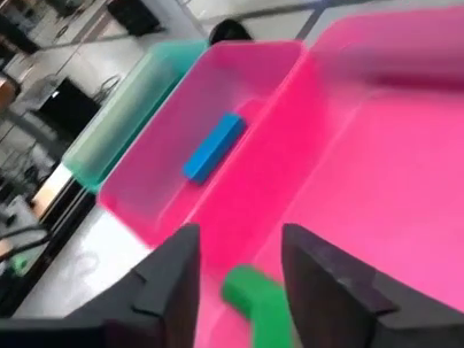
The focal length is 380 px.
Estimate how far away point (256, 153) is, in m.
0.26
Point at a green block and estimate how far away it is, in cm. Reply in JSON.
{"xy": [257, 312], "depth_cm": 21.6}
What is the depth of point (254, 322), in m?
0.21
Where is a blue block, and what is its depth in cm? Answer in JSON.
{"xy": [214, 147], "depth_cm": 35.8}
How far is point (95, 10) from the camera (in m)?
4.26
